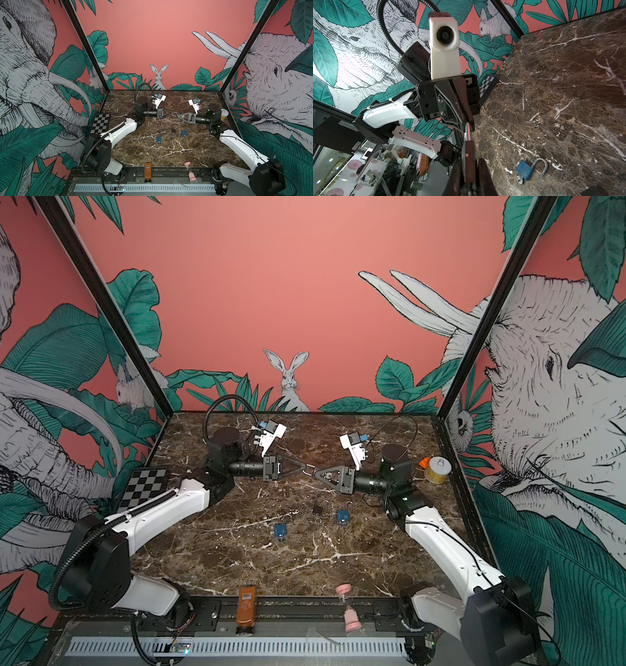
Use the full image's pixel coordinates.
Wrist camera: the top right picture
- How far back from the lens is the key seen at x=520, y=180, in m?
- 0.307 m
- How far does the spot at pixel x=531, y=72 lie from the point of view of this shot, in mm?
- 487 mm
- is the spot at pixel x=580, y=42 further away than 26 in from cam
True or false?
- false
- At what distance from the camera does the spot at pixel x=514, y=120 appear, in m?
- 0.430 m
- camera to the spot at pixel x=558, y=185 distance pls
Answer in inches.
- 9.7 in
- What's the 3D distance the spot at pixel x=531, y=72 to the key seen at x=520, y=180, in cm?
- 39.7 cm
